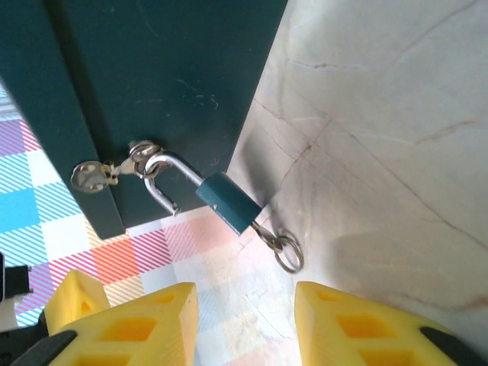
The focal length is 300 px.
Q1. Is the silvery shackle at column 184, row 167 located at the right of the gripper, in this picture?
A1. No.

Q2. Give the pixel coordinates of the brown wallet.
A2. Not found.

